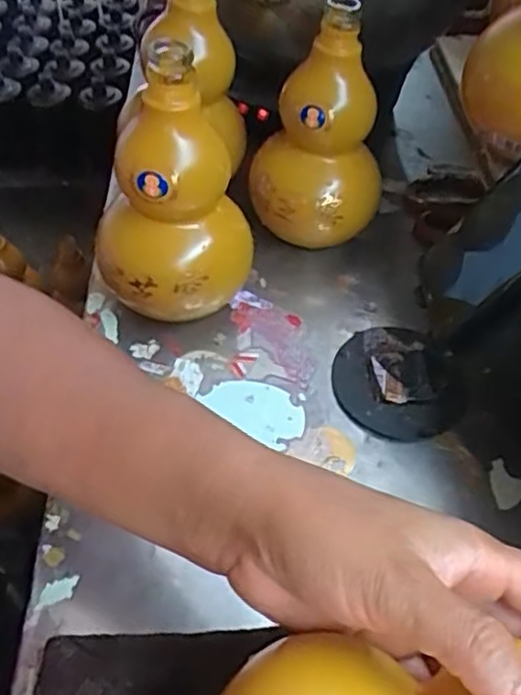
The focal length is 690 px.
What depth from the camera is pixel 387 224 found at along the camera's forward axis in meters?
0.613

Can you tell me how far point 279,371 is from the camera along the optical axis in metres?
0.468

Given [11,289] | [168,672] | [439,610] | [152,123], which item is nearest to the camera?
[439,610]

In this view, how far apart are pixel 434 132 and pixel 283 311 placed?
380mm

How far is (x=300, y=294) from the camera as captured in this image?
52.6cm

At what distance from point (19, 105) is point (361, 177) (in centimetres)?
95.6

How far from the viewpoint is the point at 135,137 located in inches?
15.42

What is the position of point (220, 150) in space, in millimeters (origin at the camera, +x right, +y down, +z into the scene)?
(-24, -118, 415)

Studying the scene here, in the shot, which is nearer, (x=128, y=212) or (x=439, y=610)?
(x=439, y=610)

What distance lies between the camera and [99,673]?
29.7cm

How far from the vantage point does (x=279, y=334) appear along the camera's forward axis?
49.0 centimetres

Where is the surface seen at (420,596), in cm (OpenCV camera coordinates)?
(5.0, 7.8, 21.4)

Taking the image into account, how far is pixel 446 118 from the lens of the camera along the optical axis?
733 mm

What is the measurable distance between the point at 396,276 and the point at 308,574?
1.226ft

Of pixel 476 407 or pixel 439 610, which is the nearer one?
pixel 439 610

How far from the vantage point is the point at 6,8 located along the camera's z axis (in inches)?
57.19

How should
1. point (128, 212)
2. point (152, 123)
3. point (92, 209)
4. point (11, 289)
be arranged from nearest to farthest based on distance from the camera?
point (11, 289) → point (152, 123) → point (128, 212) → point (92, 209)

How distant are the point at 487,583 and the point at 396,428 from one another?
0.205 metres

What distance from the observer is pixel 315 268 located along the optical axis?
0.538m

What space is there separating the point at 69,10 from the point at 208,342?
123.8 centimetres

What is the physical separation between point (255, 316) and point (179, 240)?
0.090 m

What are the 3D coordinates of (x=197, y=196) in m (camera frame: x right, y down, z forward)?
(-0.040, -0.096, 0.439)

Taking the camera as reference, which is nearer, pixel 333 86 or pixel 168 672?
pixel 168 672
